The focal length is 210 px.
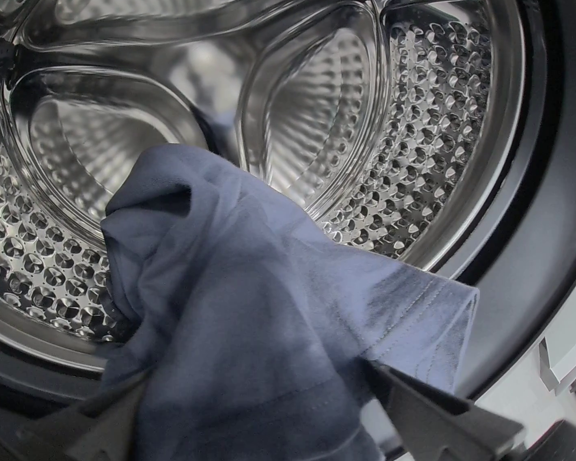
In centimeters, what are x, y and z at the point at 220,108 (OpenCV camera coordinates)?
(-7.0, -13.4, 20.7)

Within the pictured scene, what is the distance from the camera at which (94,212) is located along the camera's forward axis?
0.652 ft

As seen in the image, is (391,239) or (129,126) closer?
(129,126)

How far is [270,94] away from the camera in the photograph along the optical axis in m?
0.221

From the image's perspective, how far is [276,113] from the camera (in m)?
0.240

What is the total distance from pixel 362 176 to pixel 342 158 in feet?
0.143

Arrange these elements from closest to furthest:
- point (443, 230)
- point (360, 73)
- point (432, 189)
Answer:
1. point (443, 230)
2. point (432, 189)
3. point (360, 73)

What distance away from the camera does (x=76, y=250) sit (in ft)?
0.545

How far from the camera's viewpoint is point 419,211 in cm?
23.3

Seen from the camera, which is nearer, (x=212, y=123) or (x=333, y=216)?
(x=212, y=123)

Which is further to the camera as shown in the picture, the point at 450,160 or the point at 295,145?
the point at 295,145

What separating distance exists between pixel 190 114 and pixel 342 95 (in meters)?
0.217

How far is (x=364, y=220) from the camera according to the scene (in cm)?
29.3

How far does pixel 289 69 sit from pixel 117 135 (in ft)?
0.682

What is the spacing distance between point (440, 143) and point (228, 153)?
0.250 m

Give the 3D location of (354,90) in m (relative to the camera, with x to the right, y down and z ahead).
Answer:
(0.103, -0.215, 0.287)

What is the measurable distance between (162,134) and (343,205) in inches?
10.62

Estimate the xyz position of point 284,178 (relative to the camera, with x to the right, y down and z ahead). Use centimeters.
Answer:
(-0.5, -7.6, 30.6)

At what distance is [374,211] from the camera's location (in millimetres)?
286

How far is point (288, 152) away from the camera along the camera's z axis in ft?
0.933

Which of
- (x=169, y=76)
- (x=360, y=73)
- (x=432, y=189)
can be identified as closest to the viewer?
(x=169, y=76)

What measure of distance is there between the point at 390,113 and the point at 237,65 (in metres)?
0.218

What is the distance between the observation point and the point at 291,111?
0.830 feet
